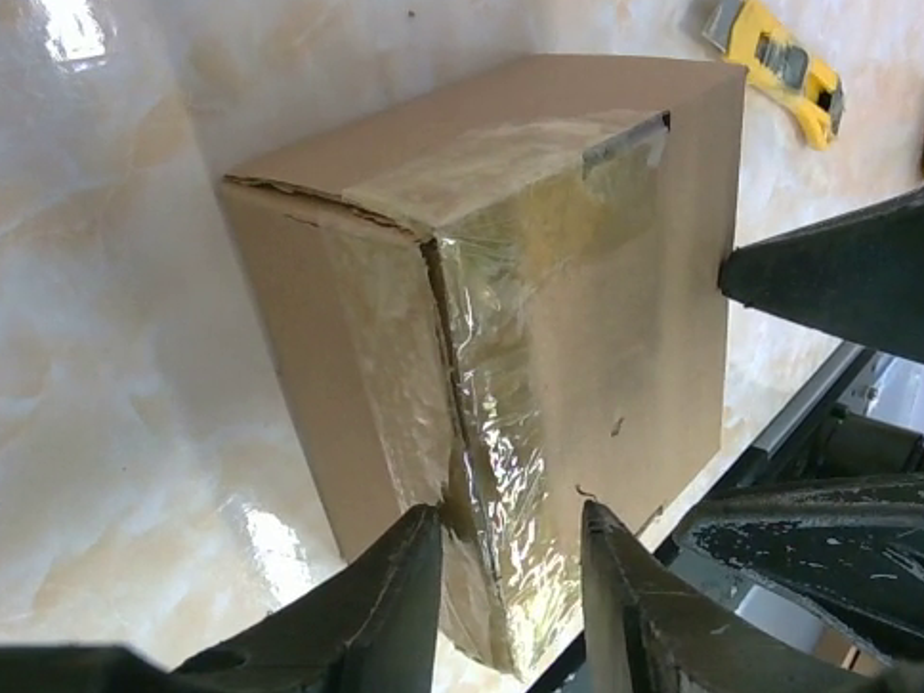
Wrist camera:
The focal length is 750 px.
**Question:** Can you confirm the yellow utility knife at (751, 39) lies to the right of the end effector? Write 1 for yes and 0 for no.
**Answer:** 1

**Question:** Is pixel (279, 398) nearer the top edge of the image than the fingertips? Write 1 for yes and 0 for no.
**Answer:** 1

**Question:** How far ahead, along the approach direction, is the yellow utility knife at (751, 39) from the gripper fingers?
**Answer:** around 0.200m

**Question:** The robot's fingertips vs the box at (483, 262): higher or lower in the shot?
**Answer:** lower

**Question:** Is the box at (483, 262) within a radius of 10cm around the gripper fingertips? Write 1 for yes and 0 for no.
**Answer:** 1

